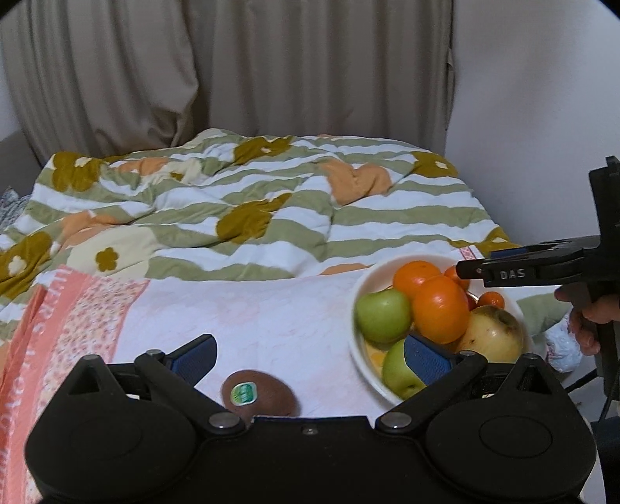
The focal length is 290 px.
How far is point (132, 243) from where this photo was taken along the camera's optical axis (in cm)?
63.3

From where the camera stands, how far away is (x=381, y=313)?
0.801 feet

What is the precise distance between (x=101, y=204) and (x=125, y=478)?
0.97 metres

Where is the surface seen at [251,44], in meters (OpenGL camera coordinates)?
(-0.242, 0.879, -0.983)

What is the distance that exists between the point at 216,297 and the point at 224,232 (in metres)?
0.38

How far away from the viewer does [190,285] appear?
13.88 inches

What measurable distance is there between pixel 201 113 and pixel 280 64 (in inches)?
16.08

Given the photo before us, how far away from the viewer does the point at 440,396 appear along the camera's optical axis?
2.70 inches

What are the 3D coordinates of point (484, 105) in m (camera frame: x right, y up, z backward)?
(0.644, 0.559, -0.846)

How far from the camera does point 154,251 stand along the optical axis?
641mm

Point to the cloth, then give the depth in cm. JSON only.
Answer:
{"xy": [251, 310], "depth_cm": 30.5}

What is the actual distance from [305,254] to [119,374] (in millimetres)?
528

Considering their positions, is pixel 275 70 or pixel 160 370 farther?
pixel 275 70

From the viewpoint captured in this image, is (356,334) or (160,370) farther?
(356,334)

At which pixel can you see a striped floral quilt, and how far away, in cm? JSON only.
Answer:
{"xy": [271, 217], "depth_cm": 68.3}

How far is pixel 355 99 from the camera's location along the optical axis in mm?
1187

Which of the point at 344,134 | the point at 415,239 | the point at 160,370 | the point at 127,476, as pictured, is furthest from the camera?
the point at 344,134

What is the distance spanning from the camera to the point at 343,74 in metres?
1.10

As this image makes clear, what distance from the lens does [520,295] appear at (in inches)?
16.99
